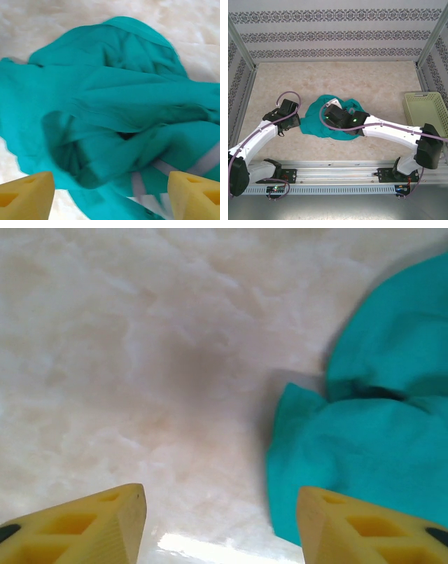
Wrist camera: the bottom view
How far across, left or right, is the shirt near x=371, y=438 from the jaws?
8.1 cm to the right
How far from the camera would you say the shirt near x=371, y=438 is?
About 14.8 cm
